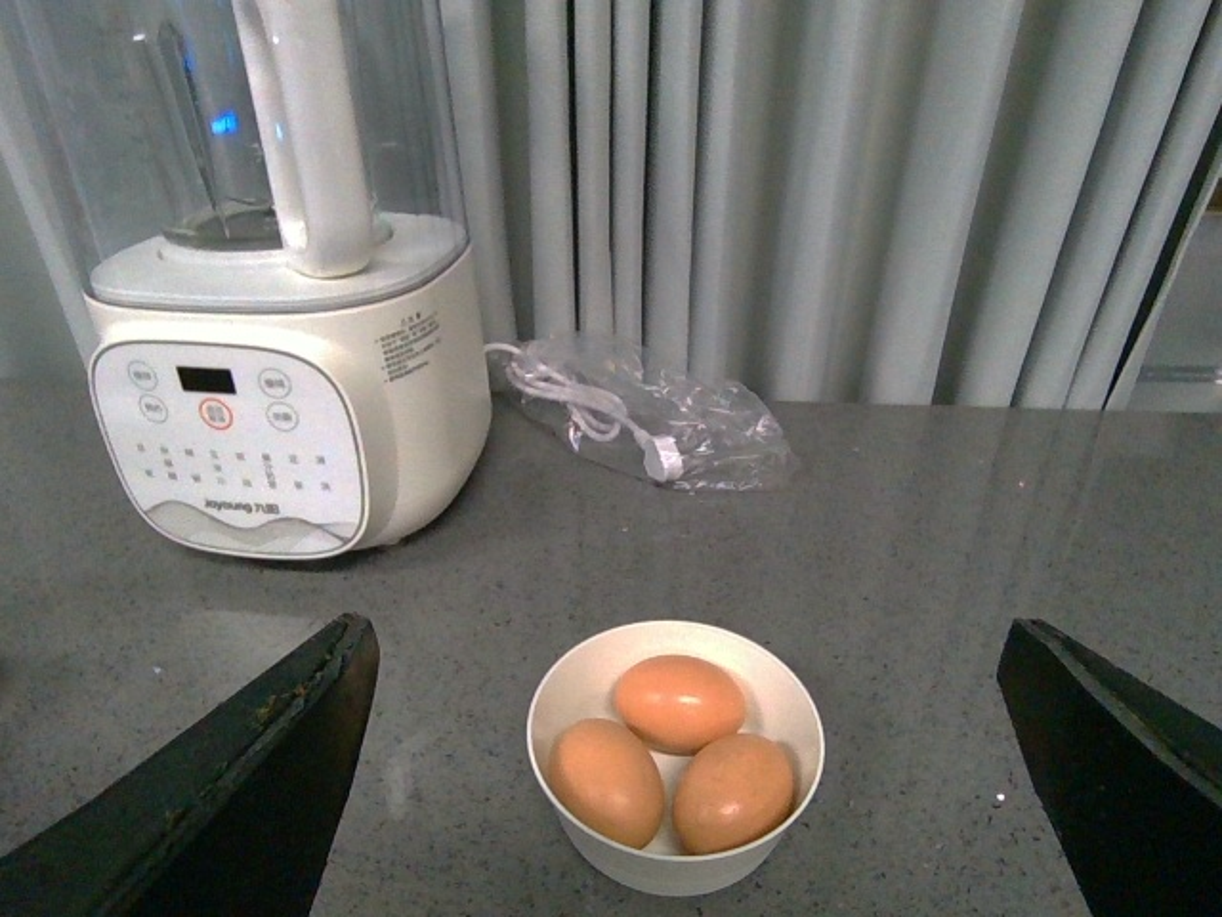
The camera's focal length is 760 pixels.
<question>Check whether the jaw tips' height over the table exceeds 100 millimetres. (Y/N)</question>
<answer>Y.</answer>
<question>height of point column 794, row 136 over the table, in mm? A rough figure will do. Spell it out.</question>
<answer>Two hundred fifteen millimetres.</answer>
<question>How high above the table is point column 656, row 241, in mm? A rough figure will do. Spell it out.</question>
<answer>One hundred thirty-eight millimetres.</answer>
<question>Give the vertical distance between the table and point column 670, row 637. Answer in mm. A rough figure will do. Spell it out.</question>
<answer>Forty-three millimetres.</answer>
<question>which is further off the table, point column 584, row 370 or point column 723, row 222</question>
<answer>Point column 723, row 222.</answer>
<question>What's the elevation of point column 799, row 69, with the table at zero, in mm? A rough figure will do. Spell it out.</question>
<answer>Two hundred sixty-one millimetres.</answer>
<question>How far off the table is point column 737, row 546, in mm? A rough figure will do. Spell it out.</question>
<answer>Zero millimetres.</answer>
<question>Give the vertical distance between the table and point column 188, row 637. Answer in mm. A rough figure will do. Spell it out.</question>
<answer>Zero millimetres.</answer>
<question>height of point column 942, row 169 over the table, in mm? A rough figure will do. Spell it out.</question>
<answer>One hundred ninety-five millimetres.</answer>
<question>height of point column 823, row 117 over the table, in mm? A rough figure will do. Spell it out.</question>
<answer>Two hundred thirty-one millimetres.</answer>
